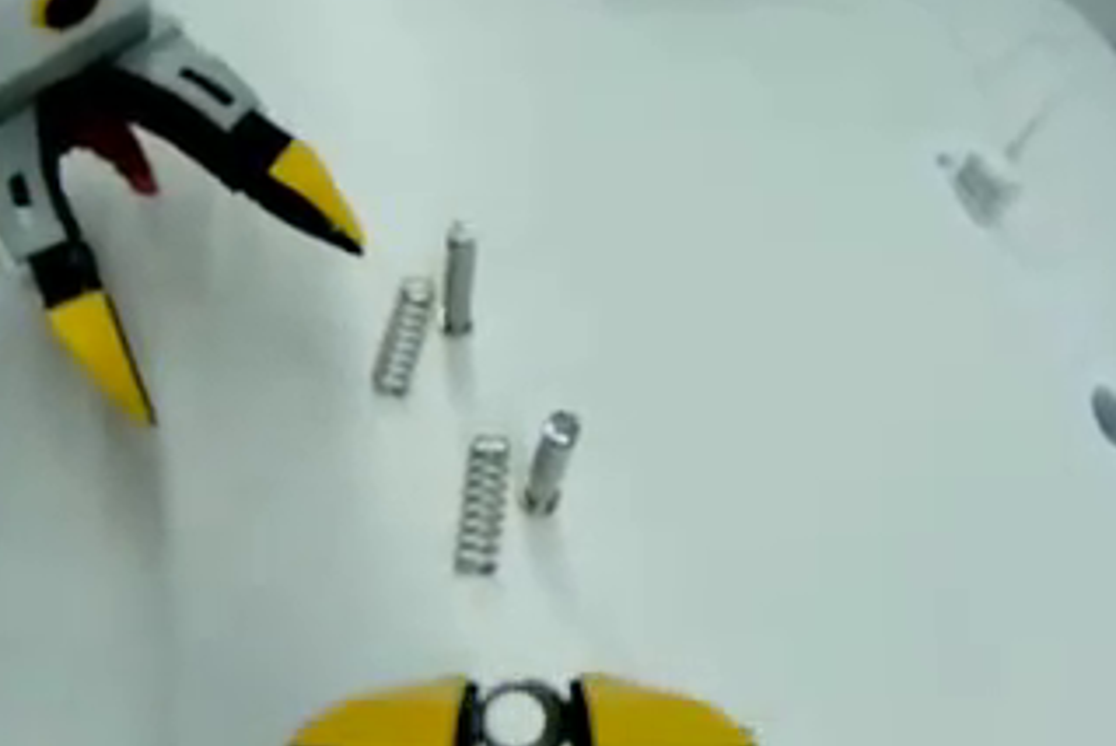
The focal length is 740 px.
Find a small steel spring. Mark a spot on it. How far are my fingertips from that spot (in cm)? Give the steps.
Where the fingertips would meet: at (549, 668), depth ~ 12.5 cm
Small steel spring: at (488, 481), depth ~ 27.5 cm
Ahead = object depth - fingertip depth = 27.5 - 12.5 = 15.0 cm
Right of the fingertips ~ -1.9 cm
Down from the fingertips ~ -0.5 cm
Distance = sqrt(ahead**2 + right**2 + down**2) = sqrt(15.0**2 + (-1.9)**2 + (-0.5)**2) = 15.1 cm
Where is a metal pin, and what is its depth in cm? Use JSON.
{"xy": [558, 439], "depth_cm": 22.9}
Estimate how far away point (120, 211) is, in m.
0.338
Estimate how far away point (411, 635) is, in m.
0.240
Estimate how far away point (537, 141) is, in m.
0.398
